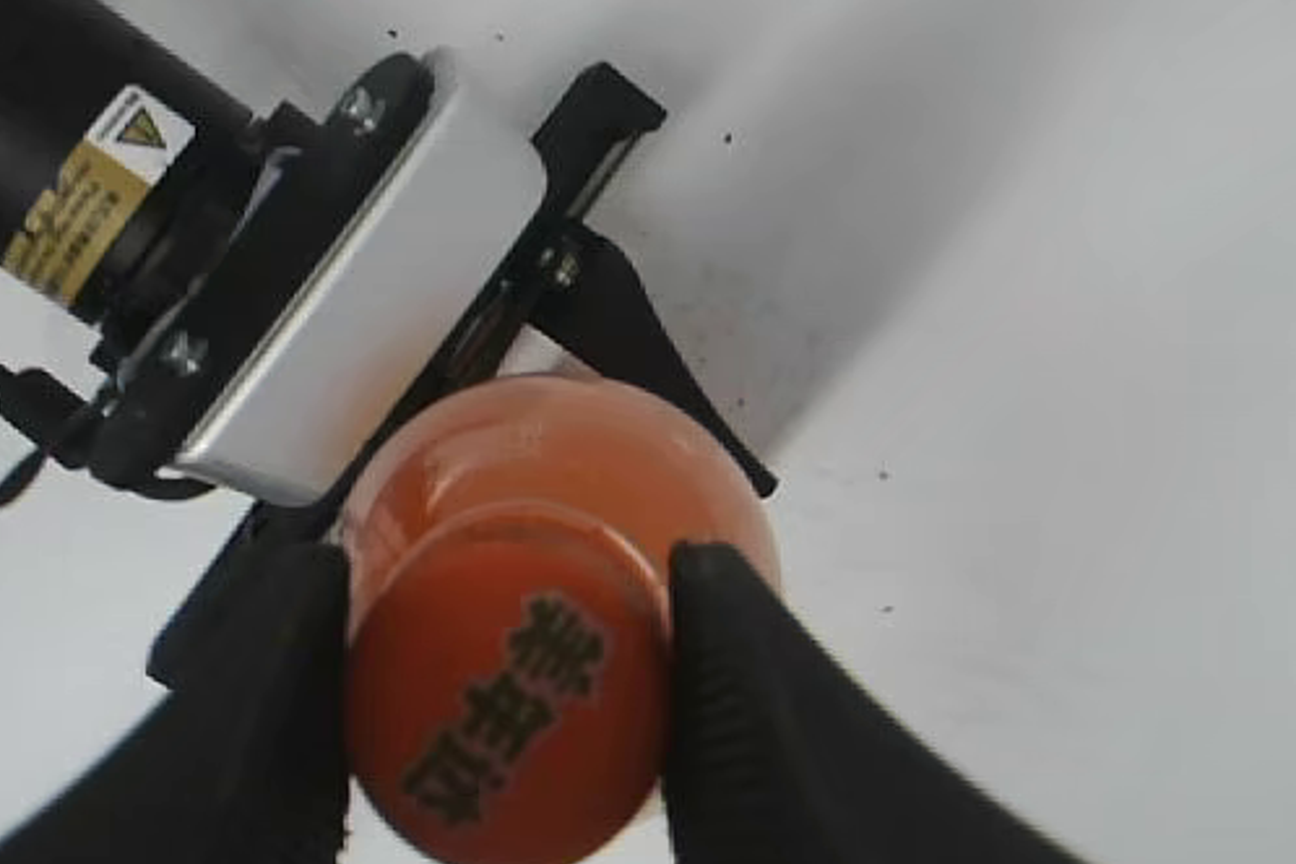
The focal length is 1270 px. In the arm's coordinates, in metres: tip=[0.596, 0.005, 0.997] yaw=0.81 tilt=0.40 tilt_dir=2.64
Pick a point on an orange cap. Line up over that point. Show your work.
Orange cap: pixel (513, 706)
Going straight down, the gripper lands at: (514, 640)
Gap right in the picture ≈ 0.001 m
Gap up in the picture ≈ -0.001 m
Picture right, in the arm's axes = (cos(yaw), sin(yaw)) = (cos(0.81), sin(0.81)) = (0.689, 0.724)
Picture up, in the arm's axes = (-sin(yaw), cos(yaw)) = (-0.724, 0.689)
Move = gap right × picture right + gap up × picture up = 0.001 × (0.689, 0.724) + (-0.001) × (-0.724, 0.689) = (0.001, 0.000) m
New position = tip + move = (0.596, 0.005) + (0.001, 0.000) = (0.597, 0.005) m
Length of the move = √(0.001² + 0.000²) = 0.001 m
Lined up before the move (within 0.02 m)? 0.001 < 0.02, so yes
